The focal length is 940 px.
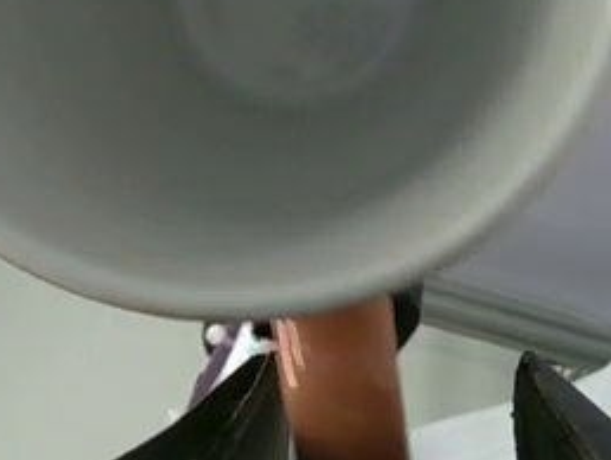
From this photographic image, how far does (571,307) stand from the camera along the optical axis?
80.6cm

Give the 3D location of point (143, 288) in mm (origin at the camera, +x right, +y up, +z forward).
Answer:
(-15, -6, 92)

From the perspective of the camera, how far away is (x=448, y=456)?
0.480 metres

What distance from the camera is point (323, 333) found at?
0.388 feet

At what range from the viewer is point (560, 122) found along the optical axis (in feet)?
0.286

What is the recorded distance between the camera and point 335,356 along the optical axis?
11.9 cm

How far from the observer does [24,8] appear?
123 mm

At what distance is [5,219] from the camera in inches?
3.77

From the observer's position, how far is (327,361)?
0.119 meters

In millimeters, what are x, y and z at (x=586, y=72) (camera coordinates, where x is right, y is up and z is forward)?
(27, 15, 87)

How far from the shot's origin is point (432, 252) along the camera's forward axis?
0.088 metres

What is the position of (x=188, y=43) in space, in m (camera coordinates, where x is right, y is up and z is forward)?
(-0.019, 0.030, 0.153)
